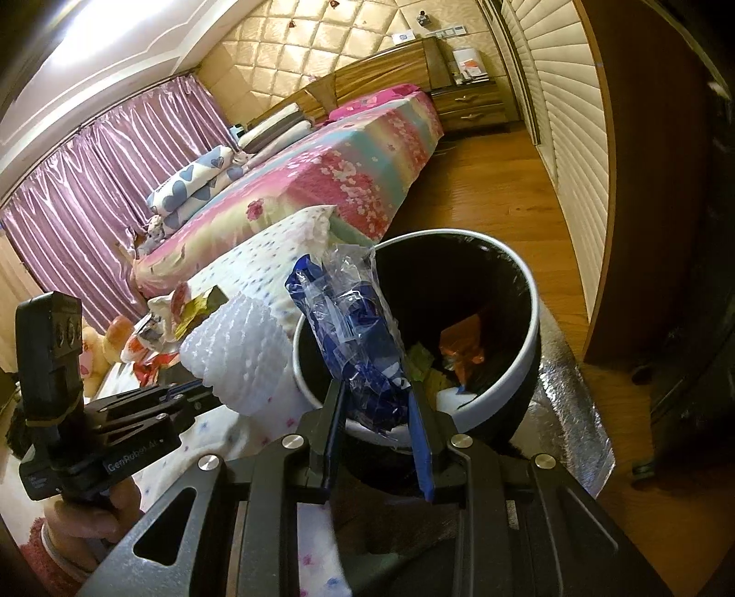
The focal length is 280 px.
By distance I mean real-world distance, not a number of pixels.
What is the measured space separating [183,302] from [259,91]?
3314mm

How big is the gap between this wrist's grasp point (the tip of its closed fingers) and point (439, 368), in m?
0.214

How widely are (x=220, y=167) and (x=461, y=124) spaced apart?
5.813 feet

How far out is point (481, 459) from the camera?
68 millimetres

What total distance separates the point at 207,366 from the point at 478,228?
3.580ft

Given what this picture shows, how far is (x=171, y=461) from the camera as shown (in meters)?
0.176

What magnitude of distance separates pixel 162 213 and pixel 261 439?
197.6 cm

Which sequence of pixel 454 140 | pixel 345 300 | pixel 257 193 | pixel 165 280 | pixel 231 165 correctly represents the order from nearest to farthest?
pixel 345 300 < pixel 257 193 < pixel 165 280 < pixel 231 165 < pixel 454 140

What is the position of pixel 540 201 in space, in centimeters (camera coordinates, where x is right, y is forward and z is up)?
(70.7, 97.3, 48.0)

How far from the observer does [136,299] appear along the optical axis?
6.090 ft

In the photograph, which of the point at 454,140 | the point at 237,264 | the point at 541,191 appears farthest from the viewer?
the point at 454,140

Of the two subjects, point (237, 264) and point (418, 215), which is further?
point (418, 215)

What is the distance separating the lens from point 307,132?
1671 mm

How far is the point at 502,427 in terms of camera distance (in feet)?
0.542

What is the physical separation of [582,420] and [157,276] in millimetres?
1837

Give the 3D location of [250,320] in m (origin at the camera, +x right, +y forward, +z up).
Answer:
(-0.060, 0.130, -0.002)

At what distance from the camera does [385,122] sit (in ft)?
3.602

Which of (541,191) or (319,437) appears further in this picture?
(541,191)

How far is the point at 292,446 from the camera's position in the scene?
74 millimetres

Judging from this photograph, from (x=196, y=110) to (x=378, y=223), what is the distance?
3210mm

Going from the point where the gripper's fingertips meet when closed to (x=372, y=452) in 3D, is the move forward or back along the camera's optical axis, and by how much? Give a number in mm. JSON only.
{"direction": "forward", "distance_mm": 42}

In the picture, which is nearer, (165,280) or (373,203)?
(373,203)

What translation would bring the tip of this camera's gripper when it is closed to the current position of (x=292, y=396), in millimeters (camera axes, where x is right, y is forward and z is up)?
(-59, 64, -22)

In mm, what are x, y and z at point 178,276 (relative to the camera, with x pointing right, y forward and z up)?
(-930, 1106, 188)

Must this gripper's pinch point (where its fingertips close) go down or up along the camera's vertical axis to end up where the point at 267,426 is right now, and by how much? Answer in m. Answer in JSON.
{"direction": "down", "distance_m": 0.039}

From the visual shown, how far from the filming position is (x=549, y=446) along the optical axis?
28.8 cm

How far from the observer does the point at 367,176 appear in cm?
90.2
